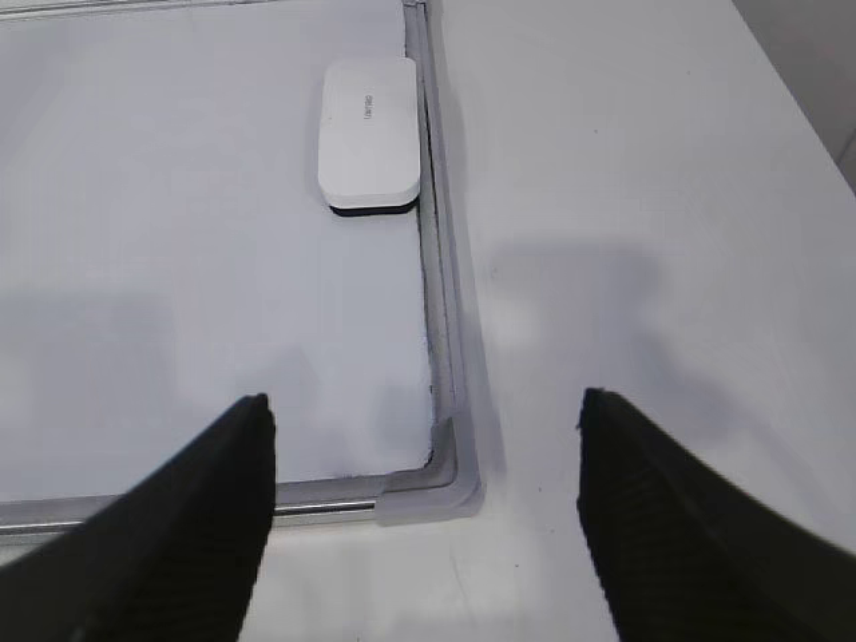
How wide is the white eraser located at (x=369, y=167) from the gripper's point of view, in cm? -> About 6.0 centimeters across.
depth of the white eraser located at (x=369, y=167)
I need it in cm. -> Close to 38.8 centimeters.
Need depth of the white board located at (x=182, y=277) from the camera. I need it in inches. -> It's about 14.9 inches away.
